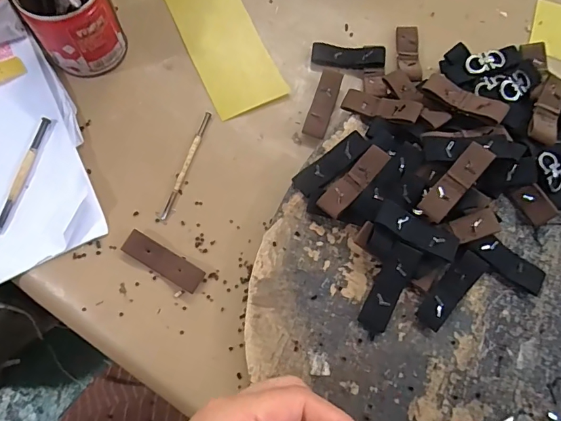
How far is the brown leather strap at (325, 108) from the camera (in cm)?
37.1
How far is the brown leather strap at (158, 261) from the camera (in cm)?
32.1
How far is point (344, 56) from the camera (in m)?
0.381
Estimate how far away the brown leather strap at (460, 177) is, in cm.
30.5
